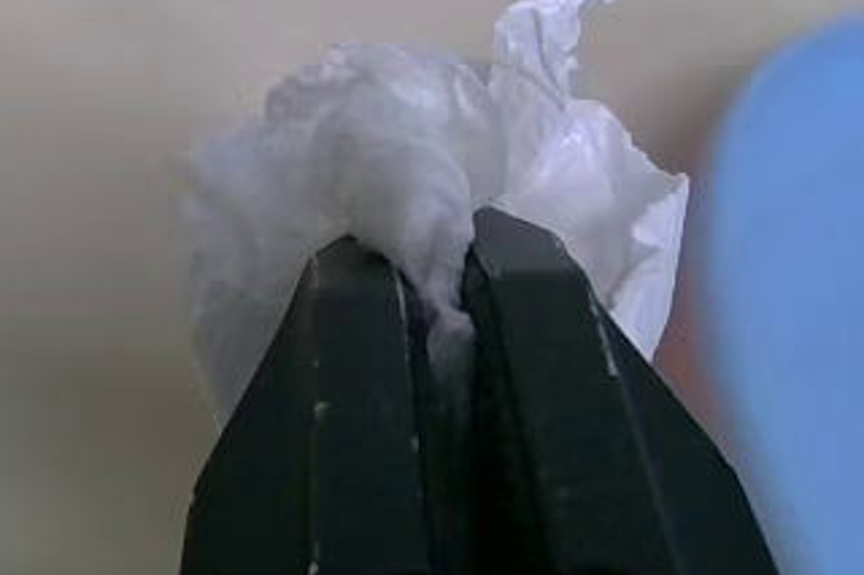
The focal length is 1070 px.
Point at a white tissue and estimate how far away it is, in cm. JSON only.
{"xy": [382, 147], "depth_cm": 8.9}
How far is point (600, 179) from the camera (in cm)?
10.6
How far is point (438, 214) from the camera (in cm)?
8.2
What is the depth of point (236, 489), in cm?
6.4
